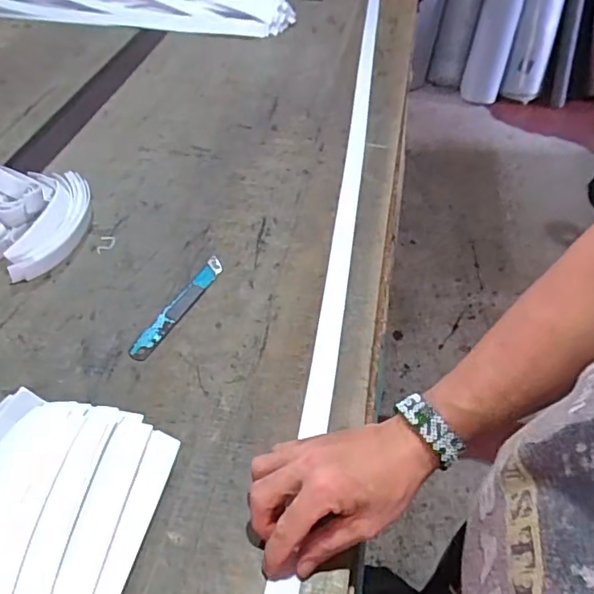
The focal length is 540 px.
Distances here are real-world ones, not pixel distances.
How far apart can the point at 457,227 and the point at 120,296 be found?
1578mm

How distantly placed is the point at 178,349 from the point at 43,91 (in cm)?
67.7

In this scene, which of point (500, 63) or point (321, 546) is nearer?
point (321, 546)

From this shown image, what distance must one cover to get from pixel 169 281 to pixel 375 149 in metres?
0.408

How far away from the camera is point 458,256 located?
6.226ft

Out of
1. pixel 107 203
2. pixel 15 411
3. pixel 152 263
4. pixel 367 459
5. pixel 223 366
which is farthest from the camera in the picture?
pixel 107 203

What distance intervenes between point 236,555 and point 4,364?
307 mm

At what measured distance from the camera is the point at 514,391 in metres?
0.402

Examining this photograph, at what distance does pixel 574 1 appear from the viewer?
2414 millimetres

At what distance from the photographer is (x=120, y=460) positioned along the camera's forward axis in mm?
468

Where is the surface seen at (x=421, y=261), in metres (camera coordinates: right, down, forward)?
(0.415, -0.119, 1.844)

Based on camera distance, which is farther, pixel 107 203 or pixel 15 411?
pixel 107 203

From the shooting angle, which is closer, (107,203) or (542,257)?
(107,203)

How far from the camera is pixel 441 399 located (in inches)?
16.46

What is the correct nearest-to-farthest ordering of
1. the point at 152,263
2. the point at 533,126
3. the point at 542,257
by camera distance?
the point at 152,263 → the point at 542,257 → the point at 533,126

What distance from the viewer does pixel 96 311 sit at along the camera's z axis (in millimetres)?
603

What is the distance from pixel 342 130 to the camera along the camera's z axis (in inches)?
35.06

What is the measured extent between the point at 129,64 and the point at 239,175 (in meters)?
0.416

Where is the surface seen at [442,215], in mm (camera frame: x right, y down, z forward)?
(529, -300, 2010)

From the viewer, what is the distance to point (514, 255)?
6.295 ft

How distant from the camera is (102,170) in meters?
0.792

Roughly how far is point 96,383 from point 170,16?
0.922 metres

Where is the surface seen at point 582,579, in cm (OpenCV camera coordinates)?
(12.7, 12.6, 25.3)
